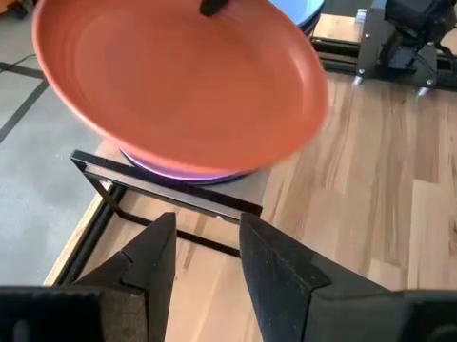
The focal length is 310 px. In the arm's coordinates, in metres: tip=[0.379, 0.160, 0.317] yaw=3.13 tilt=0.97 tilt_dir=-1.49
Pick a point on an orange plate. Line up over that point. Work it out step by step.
Orange plate: at (195, 86)
Going straight down, the gripper lands at: (230, 341)
Error right in the image ≈ -0.008 m
Error up in the image ≈ 0.134 m
Image right, in the arm's axes = (cos(yaw), sin(yaw)) = (cos(3.13), sin(3.13)) = (-1.000, 0.012)
Image up, in the arm's axes = (-sin(yaw), cos(yaw)) = (-0.012, -1.000)
Move = error right × image right + error up × image up = -0.008 × (-1.000, 0.012) + 0.134 × (-0.012, -1.000) = (0.006, -0.134) m
Target = tip + move = (0.379, 0.160) + (0.006, -0.134) = (0.385, 0.026) m
Distance to move = √(0.006² + (-0.134)²) = 0.134 m
Lined up to begin with (within 0.02 m)? 0.134 ≥ 0.02, so no
